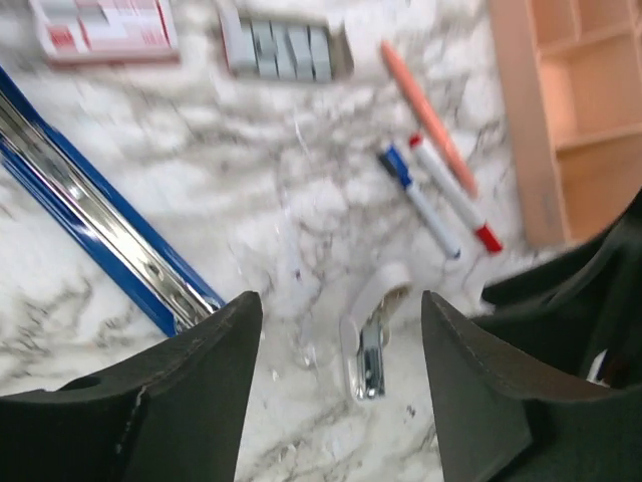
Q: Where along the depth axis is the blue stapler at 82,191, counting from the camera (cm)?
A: about 22.8 cm
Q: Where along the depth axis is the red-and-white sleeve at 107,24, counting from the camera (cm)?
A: about 24.9 cm
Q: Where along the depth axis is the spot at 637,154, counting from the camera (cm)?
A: about 32.8 cm
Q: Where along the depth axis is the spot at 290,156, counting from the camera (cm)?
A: about 30.1 cm
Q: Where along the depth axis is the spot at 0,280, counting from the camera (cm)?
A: about 23.7 cm
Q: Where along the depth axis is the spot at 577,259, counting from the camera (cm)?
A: about 23.3 cm
